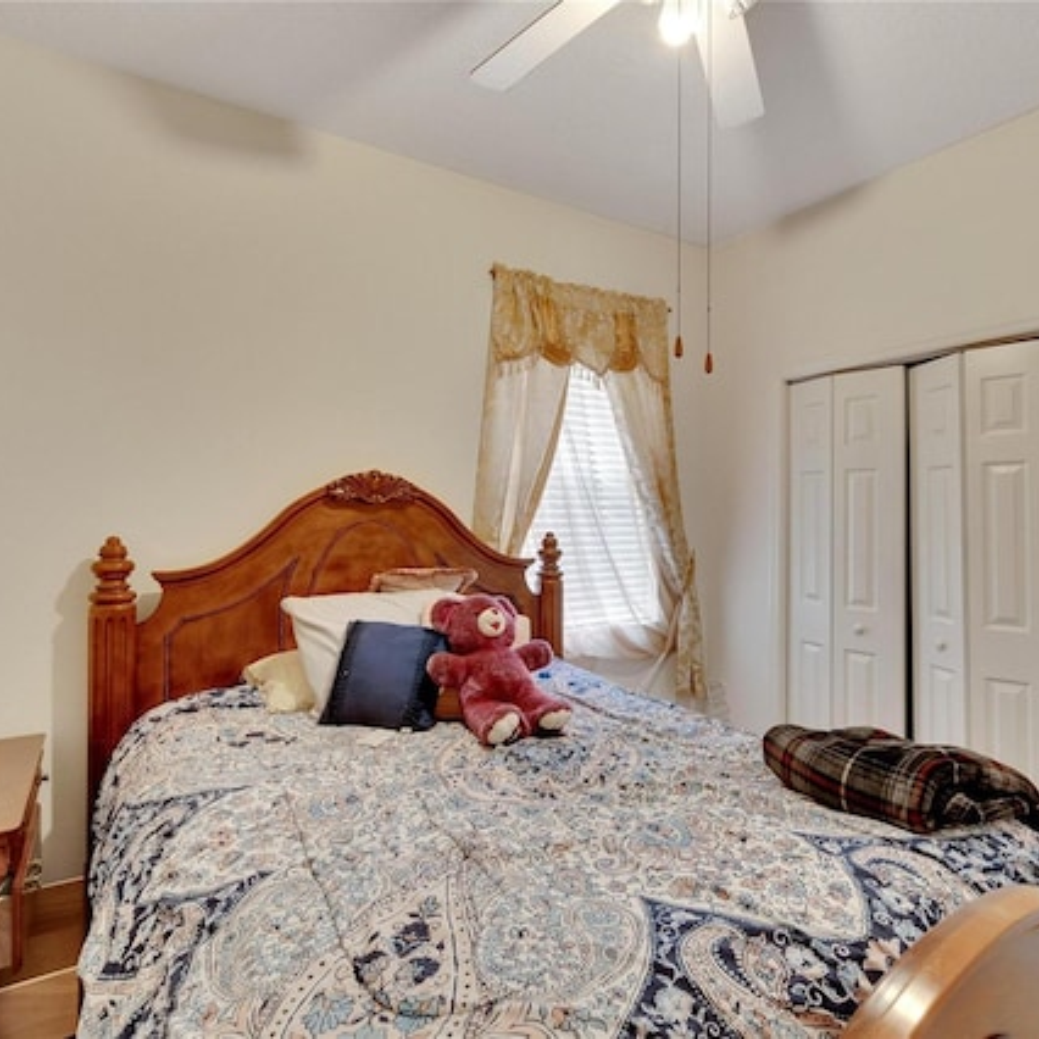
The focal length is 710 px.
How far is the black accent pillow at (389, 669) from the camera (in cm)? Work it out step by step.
Edge pixels: (329, 692), (439, 691)
Physical size ≈ 29.6 cm
Size in pixels = √((439 − 329)² + (692 − 691)²) = 110 px
Distance from the camera = focal length × physical size / size in pixels = 710 × 29.6 / 110 = 191.1 cm
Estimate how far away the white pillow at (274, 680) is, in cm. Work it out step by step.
Edge pixels: (243, 679), (308, 680)
Physical size ≈ 19.1 cm
Size in pixels = √((308 − 243)² + (680 − 679)²) = 65 px
Distance from the camera = focal length × physical size / size in pixels = 710 × 19.1 / 65 = 208.6 cm
